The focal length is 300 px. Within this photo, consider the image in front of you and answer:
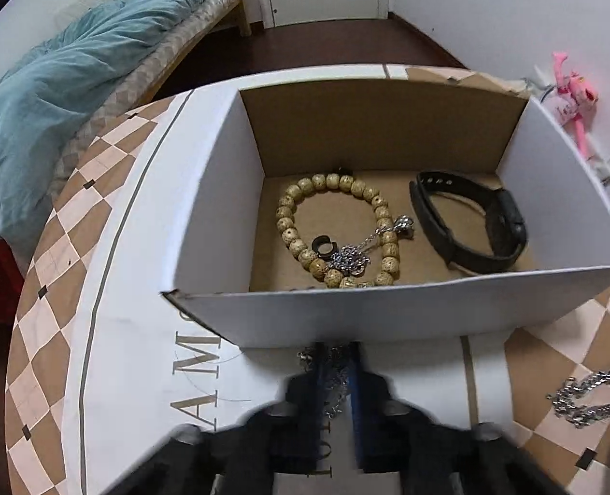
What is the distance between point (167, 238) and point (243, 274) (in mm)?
77

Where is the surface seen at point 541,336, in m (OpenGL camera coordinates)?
(0.129, -0.047, -0.119)

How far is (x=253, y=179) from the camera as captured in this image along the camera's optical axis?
17.4 cm

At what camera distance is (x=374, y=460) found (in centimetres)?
6.1

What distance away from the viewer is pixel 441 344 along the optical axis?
129mm

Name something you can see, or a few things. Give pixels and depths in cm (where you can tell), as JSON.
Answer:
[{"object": "beige bead bracelet", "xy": [332, 230]}, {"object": "teal blanket", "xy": [52, 104]}, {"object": "black wristband", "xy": [472, 223], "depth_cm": 16.1}, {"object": "silver pendant chain", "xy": [366, 247]}, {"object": "thin silver chain", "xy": [338, 391]}, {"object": "white cardboard box", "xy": [429, 314], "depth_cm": 9.6}]

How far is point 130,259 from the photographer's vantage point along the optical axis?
0.182 meters

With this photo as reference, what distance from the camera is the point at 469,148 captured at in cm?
16.6

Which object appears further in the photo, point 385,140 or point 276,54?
point 276,54

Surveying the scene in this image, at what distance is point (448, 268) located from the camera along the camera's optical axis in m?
0.147

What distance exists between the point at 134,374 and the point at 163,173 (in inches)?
6.28

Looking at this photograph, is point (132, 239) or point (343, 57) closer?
point (132, 239)

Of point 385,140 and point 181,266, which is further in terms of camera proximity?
point 385,140

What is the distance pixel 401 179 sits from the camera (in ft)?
0.603

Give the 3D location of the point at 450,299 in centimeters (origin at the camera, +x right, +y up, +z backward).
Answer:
(4.6, -1.6, -8.5)

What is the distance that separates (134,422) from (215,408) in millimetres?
55

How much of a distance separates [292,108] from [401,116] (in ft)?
0.203

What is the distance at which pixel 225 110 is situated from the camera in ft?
0.429
